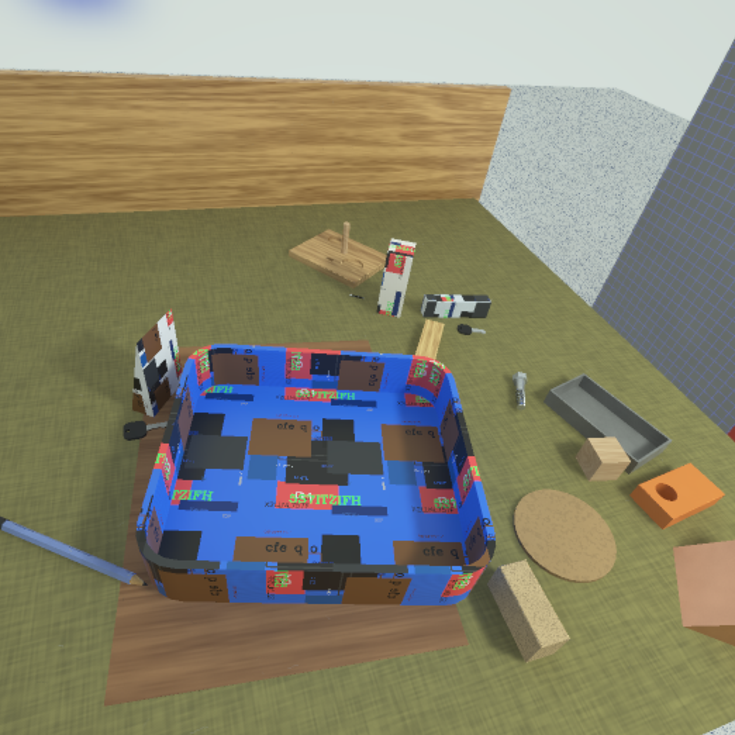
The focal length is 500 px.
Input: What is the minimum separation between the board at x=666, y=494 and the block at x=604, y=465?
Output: around 2 centimetres
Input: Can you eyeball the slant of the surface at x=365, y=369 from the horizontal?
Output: around 90°
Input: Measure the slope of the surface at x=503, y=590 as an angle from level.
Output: around 89°
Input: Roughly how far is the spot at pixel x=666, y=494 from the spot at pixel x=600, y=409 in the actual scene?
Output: around 12 centimetres
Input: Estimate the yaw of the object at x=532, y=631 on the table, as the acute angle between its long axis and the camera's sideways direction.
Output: around 72°
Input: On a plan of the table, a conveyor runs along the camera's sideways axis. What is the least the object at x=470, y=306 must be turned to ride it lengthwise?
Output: around 9°
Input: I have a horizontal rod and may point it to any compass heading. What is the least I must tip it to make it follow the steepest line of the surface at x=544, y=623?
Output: around 0°
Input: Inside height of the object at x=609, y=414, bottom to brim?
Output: around 2 centimetres
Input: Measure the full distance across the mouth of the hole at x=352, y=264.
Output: around 3 centimetres
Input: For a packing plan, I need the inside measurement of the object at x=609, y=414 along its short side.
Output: around 6 centimetres
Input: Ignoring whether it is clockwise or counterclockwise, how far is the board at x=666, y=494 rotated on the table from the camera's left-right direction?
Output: around 26°
